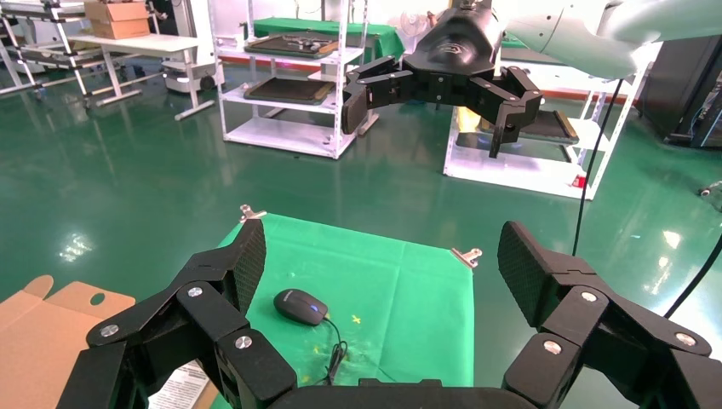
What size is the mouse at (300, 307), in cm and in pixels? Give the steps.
Actual size ≈ 9.5 cm
Endpoints: (277, 295), (322, 318)
Size in the image = sqrt((322 - 277)^2 + (318 - 295)^2) = 51 px
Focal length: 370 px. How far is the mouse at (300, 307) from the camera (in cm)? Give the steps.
Depth = focal length * actual size / size in the image = 370 * 9.5 / 51 = 68.9 cm
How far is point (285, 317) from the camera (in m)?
0.694
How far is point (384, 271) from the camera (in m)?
0.820
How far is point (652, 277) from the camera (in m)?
1.797
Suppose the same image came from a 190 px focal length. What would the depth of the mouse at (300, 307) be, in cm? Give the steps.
Depth = focal length * actual size / size in the image = 190 * 9.5 / 51 = 35.4 cm
